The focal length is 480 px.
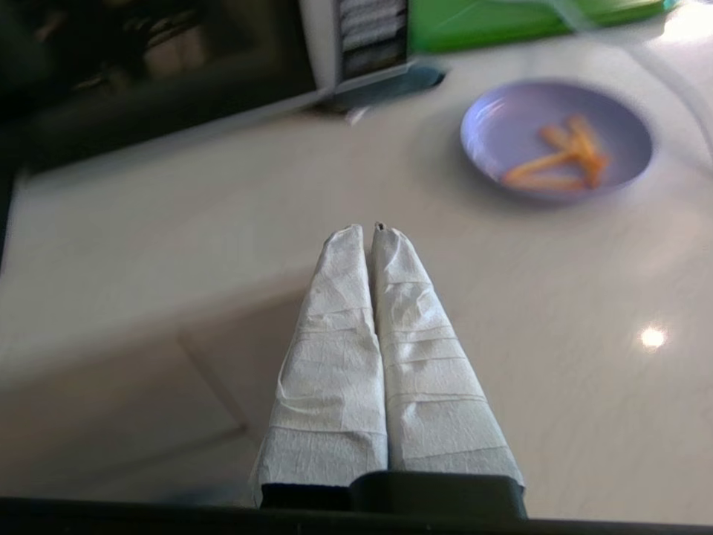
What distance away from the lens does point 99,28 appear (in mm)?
441

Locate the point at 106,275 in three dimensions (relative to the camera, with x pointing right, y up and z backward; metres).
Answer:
(-0.257, -0.008, -0.473)

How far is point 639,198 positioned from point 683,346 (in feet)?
0.533

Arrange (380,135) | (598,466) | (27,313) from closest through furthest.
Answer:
(598,466) → (27,313) → (380,135)

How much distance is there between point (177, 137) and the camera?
555mm

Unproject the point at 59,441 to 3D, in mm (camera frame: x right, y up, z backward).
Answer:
(-345, -202, -528)

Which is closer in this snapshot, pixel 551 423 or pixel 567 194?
pixel 551 423

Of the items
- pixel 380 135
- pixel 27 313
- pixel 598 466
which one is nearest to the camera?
pixel 598 466

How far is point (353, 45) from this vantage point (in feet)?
1.789

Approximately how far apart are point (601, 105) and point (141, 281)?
535 mm

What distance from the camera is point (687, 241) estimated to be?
1.500 feet

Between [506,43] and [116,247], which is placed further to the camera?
[506,43]

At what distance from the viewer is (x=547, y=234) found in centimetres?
47.1

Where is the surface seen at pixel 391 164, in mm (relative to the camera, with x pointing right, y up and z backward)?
(38, 116, -544)

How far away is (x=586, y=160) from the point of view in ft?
1.702

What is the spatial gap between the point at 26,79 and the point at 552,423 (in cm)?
56.5

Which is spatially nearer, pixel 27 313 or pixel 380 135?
pixel 27 313

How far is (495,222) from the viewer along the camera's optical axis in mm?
484

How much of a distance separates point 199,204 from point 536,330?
1.199 feet

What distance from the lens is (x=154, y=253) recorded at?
48.6 centimetres

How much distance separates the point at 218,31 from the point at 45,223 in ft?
0.955

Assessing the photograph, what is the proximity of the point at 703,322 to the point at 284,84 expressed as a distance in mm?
472

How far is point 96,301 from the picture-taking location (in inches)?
17.87
